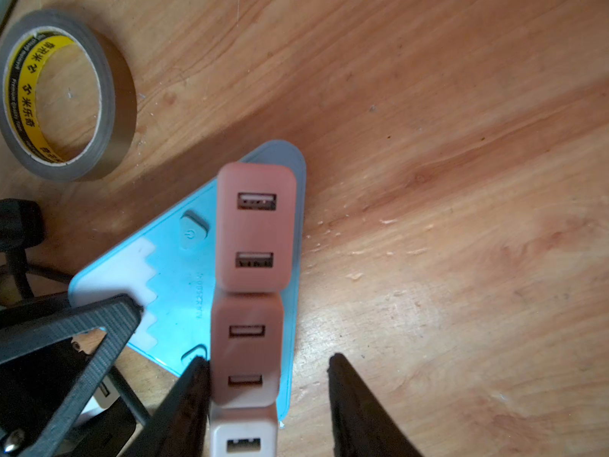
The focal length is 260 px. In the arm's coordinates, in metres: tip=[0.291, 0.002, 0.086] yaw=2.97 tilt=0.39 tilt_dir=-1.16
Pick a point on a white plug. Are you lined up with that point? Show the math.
White plug: pixel (243, 430)
Going straight down, the gripper lands at: (270, 369)
Error right in the picture ≈ -0.006 m
Error up in the picture ≈ -0.012 m
Picture right, in the arm's axes = (cos(yaw), sin(yaw)) = (cos(2.97), sin(2.97)) = (-0.985, 0.171)
Picture up, in the arm's axes = (-sin(yaw), cos(yaw)) = (-0.171, -0.985)
Move = error right * picture right + error up * picture up = -0.006 * (-0.985, 0.171) + (-0.012) * (-0.171, -0.985) = (0.008, 0.011) m
Goal = tip + move = (0.291, 0.002) + (0.008, 0.011) = (0.299, 0.013) m
Distance to move = sqrt(0.008^2 + 0.011^2) = 0.014 m
Lined up (within 0.02 m)? 0.014 < 0.02, so yes
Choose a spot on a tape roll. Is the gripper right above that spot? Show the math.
Tape roll: pixel (65, 99)
Going straight down, the gripper lands at: (270, 369)
Error right in the picture ≈ -0.169 m
Error up in the picture ≈ 0.119 m
Picture right, in the arm's axes = (cos(yaw), sin(yaw)) = (cos(2.97), sin(2.97)) = (-0.985, 0.171)
Picture up, in the arm's axes = (-sin(yaw), cos(yaw)) = (-0.171, -0.985)
Move = error right * picture right + error up * picture up = -0.169 * (-0.985, 0.171) + 0.119 * (-0.171, -0.985) = (0.146, -0.146) m
Goal = tip + move = (0.291, 0.002) + (0.146, -0.146) = (0.437, -0.144) m
Distance to move = sqrt(0.146^2 + (-0.146)^2) = 0.206 m
Lined up (within 0.02 m)? 0.206 >= 0.02, so no
